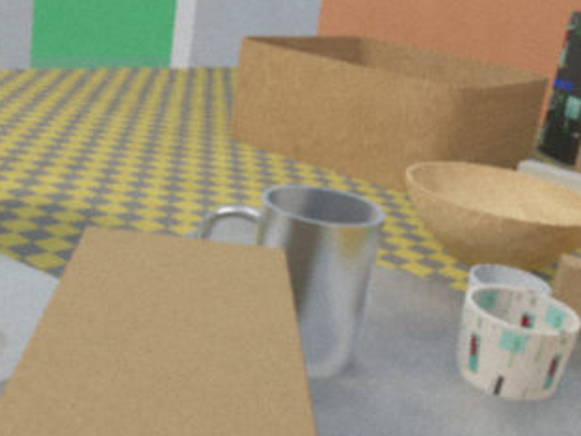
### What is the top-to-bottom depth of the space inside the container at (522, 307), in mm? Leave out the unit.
37

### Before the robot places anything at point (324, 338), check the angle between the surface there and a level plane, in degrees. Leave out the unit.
90

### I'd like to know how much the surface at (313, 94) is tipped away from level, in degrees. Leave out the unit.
90

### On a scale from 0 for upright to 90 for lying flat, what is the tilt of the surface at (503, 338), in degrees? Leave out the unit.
3

